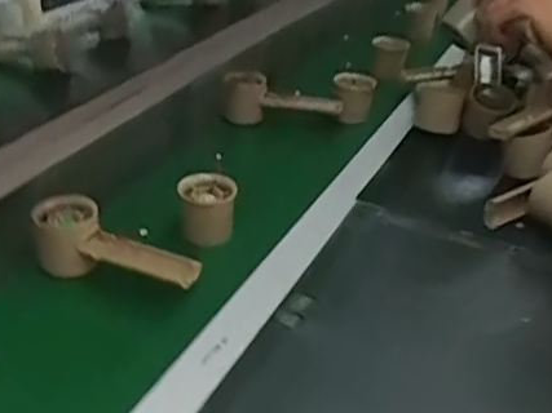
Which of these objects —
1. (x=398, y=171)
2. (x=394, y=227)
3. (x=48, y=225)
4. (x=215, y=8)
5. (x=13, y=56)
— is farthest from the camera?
(x=215, y=8)

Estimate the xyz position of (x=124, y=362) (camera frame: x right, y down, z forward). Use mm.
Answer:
(-136, 140, 644)

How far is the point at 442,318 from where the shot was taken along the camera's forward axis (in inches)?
24.96

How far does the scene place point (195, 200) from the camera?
0.701 metres

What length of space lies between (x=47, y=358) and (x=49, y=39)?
1.969 ft

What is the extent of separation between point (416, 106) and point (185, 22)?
748 millimetres

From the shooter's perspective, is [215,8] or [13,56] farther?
[215,8]

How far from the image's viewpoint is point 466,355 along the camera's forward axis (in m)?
0.602

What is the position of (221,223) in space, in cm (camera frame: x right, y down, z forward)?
(-5.2, 1.7, 69.4)

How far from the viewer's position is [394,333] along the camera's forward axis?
2.018 feet

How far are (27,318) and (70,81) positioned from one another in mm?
585

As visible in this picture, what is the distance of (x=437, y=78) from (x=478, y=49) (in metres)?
0.098

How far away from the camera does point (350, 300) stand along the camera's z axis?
0.637 m

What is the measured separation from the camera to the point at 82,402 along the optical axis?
638 mm

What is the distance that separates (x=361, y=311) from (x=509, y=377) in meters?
0.129

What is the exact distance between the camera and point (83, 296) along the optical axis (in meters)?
0.642

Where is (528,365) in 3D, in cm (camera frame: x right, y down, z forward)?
(20.7, 13.1, 60.0)

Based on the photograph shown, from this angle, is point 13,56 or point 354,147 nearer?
point 354,147

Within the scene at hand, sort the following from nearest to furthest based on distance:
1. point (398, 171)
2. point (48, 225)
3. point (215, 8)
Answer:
point (48, 225) → point (398, 171) → point (215, 8)

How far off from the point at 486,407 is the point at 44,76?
83.9cm

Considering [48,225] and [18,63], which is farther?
[18,63]

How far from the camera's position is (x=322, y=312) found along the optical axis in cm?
61.9

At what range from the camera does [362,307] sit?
0.630 metres
